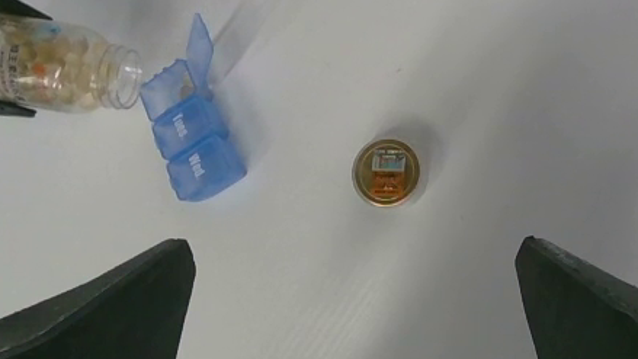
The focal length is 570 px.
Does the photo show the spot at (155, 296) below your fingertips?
yes
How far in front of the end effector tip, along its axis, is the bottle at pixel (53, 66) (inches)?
6.4 inches
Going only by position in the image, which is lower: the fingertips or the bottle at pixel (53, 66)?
the fingertips
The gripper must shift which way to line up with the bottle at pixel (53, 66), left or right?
left
